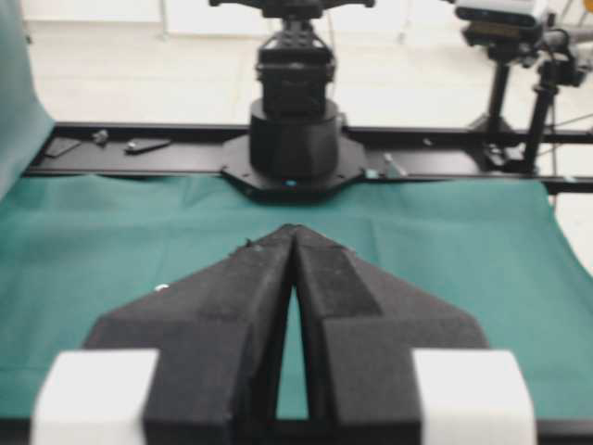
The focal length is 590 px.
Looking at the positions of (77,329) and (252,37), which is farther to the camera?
(252,37)

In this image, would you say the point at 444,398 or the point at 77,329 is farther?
the point at 77,329

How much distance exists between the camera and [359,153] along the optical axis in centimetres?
74.9

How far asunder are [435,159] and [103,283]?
1.508 ft

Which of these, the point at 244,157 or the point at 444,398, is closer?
the point at 444,398

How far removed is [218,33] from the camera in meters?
3.394

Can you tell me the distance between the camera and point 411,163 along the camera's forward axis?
0.762m

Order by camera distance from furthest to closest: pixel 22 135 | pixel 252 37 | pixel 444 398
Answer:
pixel 252 37
pixel 22 135
pixel 444 398

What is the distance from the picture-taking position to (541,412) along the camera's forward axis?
0.452m

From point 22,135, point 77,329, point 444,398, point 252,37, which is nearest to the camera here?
point 444,398

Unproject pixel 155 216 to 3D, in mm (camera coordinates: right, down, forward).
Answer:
(-139, -2, 630)

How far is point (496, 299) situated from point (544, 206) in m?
0.184

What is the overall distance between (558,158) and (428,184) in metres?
0.319

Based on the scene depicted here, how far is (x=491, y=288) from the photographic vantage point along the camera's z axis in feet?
1.838

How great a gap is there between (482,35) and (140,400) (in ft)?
2.480

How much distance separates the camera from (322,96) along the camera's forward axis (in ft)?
2.158

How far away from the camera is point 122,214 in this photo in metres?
0.627

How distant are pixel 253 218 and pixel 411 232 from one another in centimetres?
17.0

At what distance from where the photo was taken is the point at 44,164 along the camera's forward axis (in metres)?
0.703

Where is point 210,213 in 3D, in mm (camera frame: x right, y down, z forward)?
(-82, -5, 643)

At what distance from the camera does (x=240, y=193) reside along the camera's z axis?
26.35 inches

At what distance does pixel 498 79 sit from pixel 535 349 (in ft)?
1.483

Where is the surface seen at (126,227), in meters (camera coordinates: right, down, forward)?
(-0.164, 0.009, 0.608)
